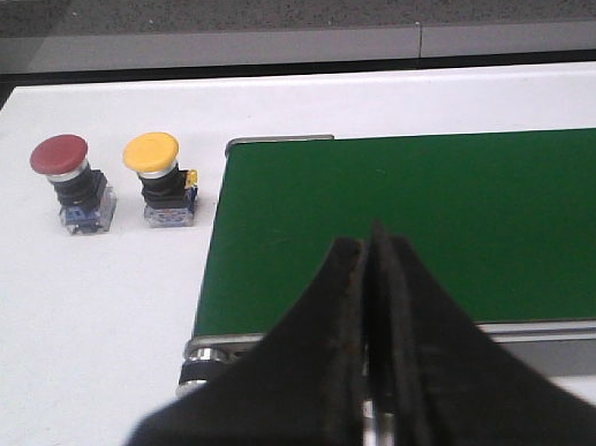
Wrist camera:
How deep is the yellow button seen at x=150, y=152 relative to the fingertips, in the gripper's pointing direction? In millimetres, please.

279 mm

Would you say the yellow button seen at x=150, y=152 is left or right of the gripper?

left

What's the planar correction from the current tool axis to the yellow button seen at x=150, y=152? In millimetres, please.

left: 149 mm, down: 73 mm

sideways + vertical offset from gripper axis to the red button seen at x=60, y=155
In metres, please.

left: 0.210 m, down: 0.074 m

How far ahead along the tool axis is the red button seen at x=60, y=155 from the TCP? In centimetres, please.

27.9 cm

